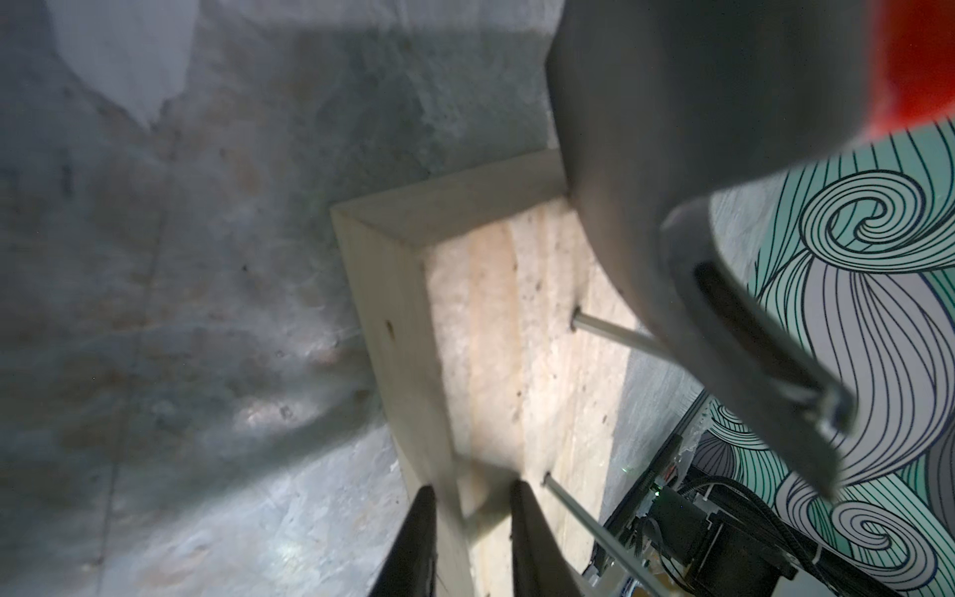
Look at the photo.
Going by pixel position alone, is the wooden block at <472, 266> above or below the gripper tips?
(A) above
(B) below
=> (A) above
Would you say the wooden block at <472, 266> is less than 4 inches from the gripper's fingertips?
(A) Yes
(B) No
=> (A) Yes
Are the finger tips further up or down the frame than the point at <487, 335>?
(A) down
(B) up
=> (A) down
